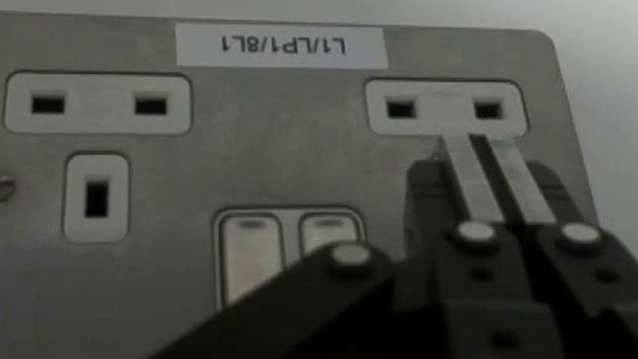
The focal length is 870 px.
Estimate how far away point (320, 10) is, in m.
0.218
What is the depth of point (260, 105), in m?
0.202
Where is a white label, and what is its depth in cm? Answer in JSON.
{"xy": [220, 45], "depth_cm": 20.8}
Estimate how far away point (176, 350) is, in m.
0.100
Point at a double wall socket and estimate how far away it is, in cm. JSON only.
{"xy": [162, 153], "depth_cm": 19.2}
